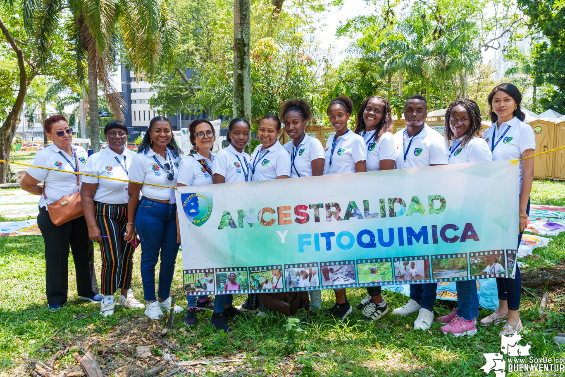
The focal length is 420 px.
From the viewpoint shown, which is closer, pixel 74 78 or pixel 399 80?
pixel 74 78

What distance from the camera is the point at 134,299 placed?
4.24 metres

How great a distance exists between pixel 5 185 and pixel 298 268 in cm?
1835

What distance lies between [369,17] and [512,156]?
12.6m

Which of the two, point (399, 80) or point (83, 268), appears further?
point (399, 80)

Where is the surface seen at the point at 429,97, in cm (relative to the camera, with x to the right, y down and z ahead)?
(806, -499, 2297)

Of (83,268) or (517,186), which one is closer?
(517,186)

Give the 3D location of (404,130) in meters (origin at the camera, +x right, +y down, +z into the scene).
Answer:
(1.04, -0.49, 3.57)

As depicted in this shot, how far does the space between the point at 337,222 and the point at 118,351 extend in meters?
1.92

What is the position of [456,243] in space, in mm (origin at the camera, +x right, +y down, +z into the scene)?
(1330, 418, 3199)

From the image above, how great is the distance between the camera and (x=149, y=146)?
3.71m

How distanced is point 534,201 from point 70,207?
9.73 m

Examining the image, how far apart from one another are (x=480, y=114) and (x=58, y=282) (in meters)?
4.14

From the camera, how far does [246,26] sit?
227 inches

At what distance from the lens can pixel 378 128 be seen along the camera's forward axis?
3.52m

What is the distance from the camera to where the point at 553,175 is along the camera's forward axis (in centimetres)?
1407

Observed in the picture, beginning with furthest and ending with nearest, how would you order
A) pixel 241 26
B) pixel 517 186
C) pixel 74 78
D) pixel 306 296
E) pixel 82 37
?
pixel 74 78 > pixel 82 37 > pixel 241 26 > pixel 306 296 > pixel 517 186

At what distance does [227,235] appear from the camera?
342 cm

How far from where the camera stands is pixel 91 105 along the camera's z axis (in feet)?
42.1

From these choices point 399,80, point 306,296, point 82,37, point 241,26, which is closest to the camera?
point 306,296

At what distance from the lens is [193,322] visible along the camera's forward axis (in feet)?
11.8

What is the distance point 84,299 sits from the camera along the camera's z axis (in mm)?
4389

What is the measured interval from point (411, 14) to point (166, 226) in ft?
65.1
